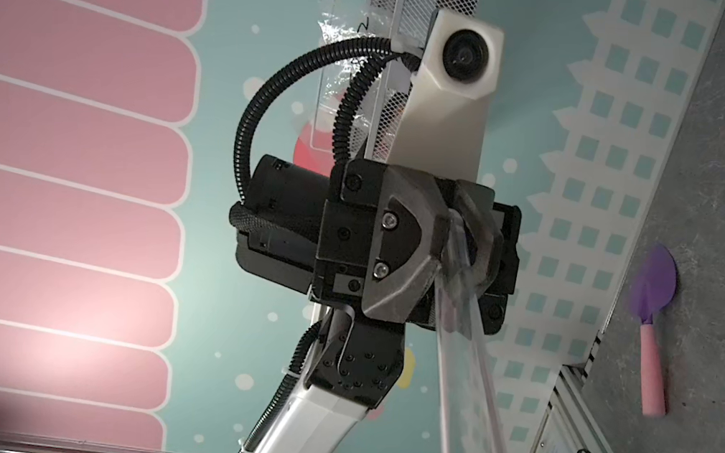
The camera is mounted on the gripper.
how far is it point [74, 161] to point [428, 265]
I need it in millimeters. Around 677 mm.
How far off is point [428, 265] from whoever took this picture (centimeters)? Around 20.3 cm.
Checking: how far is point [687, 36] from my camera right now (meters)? Around 0.633 m.
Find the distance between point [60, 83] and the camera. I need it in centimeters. Around 72.8 cm.
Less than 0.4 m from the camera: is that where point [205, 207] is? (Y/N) N.
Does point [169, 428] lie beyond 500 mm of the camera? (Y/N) Y.
